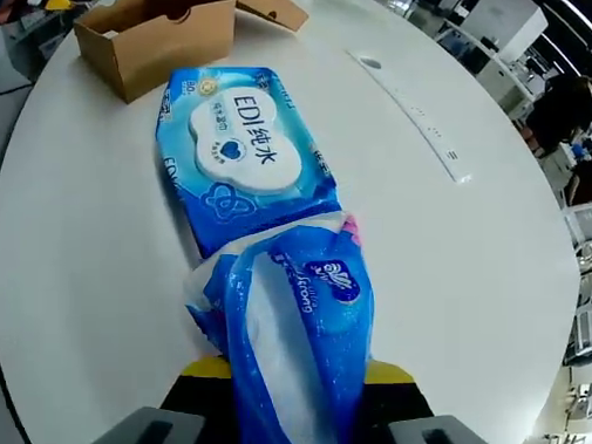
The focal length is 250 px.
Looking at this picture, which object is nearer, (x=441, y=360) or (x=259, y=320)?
(x=259, y=320)

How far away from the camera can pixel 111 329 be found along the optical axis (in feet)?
0.41

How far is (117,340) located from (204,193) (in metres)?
0.12

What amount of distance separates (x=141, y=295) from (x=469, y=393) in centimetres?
31.4

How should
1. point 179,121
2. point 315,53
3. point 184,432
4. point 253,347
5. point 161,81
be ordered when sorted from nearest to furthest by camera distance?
point 184,432 → point 253,347 → point 179,121 → point 161,81 → point 315,53

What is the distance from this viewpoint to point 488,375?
174 millimetres

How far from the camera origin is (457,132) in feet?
1.10

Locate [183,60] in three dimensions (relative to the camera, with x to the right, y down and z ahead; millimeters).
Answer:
(-132, -195, 226)

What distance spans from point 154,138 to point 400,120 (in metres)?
0.29

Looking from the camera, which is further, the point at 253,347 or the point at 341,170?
the point at 341,170

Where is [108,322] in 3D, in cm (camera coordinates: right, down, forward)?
(-13.3, 6.8, 12.7)

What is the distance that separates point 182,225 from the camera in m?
0.17

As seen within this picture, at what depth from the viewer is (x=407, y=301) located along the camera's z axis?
0.19m

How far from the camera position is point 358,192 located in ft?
0.72

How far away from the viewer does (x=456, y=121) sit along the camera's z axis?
1.168 ft

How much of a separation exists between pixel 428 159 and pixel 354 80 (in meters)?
0.15

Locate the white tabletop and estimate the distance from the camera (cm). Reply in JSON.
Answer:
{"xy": [475, 268], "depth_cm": 22.4}

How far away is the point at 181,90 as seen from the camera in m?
0.17

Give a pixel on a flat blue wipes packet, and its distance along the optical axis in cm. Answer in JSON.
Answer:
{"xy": [240, 157], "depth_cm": 16.3}

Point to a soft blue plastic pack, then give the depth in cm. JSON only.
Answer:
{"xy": [299, 350], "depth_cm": 7.0}
